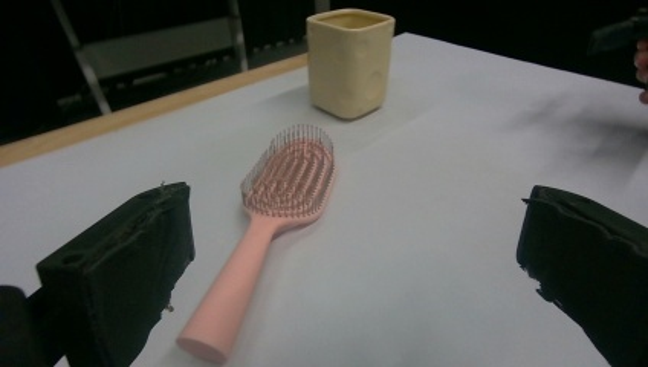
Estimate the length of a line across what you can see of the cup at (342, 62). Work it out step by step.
Actual span ≈ 9.9 cm
Edges: (308, 59), (388, 68)
Apparent span = sqrt((388 - 308)^2 + (68 - 59)^2) = 81 px
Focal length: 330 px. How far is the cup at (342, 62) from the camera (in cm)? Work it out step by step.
Depth = focal length * actual span / apparent span = 330 * 9.9 / 81 = 40.3 cm
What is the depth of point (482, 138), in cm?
38.9
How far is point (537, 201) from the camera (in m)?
0.081
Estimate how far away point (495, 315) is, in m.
0.219
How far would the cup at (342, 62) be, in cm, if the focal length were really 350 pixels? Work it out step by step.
Depth = focal length * actual span / apparent span = 350 * 9.9 / 81 = 42.8 cm
